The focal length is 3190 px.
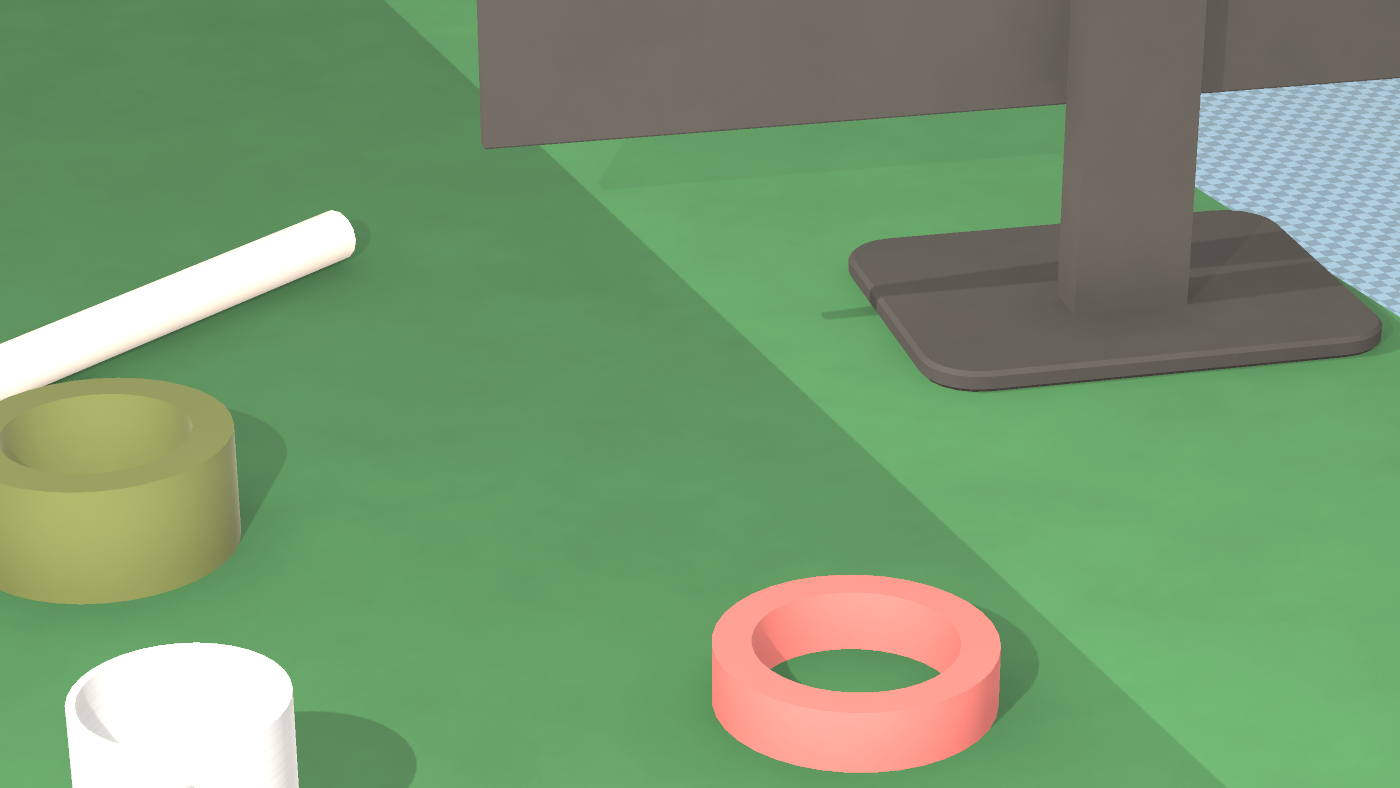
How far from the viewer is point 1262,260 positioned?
5.028ft

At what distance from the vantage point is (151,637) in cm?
121.0

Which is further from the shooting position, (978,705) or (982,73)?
(982,73)

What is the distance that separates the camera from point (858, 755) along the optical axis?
111.5 centimetres

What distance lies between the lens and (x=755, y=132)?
173.3 centimetres

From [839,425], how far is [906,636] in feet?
0.685

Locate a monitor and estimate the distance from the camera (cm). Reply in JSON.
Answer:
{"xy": [982, 59], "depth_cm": 143.8}

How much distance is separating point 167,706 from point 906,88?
1.762 ft

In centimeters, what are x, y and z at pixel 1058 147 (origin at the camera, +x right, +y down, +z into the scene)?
(19.2, -13.2, 171.0)

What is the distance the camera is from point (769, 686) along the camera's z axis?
1.125 meters

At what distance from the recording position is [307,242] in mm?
1528

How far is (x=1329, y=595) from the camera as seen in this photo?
1.238m

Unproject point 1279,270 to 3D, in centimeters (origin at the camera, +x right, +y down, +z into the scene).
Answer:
(27.6, -5.9, 152.1)

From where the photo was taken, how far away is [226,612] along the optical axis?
122.8cm

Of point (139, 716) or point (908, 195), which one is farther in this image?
point (908, 195)

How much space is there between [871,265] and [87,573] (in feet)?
1.495

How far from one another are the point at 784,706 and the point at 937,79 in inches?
16.37

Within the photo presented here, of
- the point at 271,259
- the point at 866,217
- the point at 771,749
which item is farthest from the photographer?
the point at 866,217
